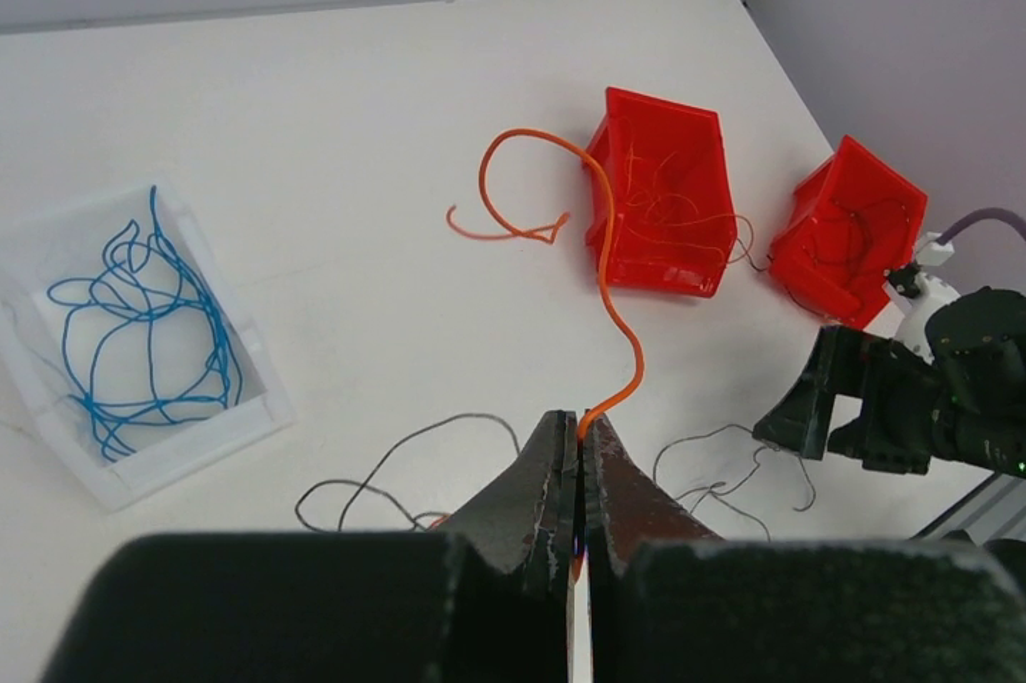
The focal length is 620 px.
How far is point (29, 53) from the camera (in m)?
0.482
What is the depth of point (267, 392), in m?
0.410
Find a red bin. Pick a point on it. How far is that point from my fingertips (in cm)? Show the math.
Where the fingertips would meet: pixel (582, 425), depth: about 14.9 cm
Red bin: pixel (658, 139), depth: about 62.1 cm
Forward = object depth - fingertip depth = 62.1 - 14.9 = 47.2 cm
Right of the fingertips: about 7.0 cm
Down from the fingertips: about -22.8 cm
Straight-line distance = sqrt(forward^2 + right^2 + down^2) = sqrt(47.2^2 + 7.0^2 + (-22.8)^2) = 52.9 cm
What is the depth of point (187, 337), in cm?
44.7
